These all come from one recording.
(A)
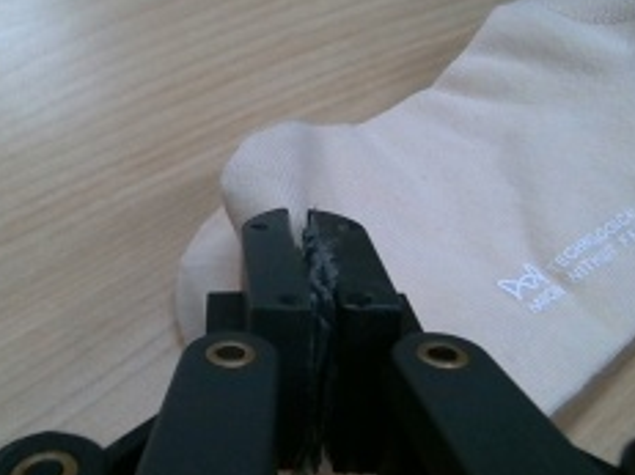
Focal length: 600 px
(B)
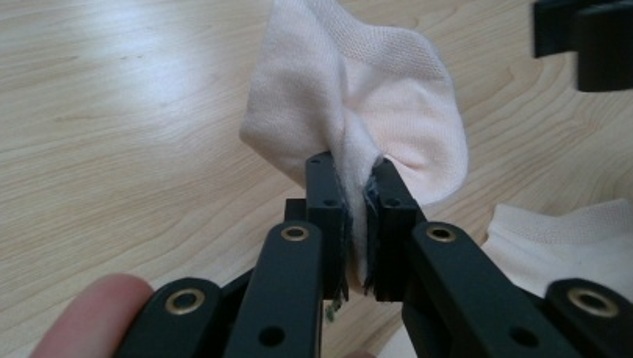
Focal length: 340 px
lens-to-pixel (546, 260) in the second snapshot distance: 17.6cm
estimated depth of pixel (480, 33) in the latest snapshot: 32.8cm
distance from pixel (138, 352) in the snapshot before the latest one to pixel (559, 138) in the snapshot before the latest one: 12.8cm
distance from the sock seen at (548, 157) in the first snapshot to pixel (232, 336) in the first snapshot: 12.6cm
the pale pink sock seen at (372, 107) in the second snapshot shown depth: 11.4cm
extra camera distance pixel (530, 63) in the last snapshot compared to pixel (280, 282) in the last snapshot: 24.6cm
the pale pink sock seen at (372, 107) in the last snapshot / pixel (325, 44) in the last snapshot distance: 2.7cm
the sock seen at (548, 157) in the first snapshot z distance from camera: 17.4cm
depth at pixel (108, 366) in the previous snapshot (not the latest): 12.8cm
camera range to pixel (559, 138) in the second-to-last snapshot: 17.7cm
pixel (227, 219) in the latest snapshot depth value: 16.6cm
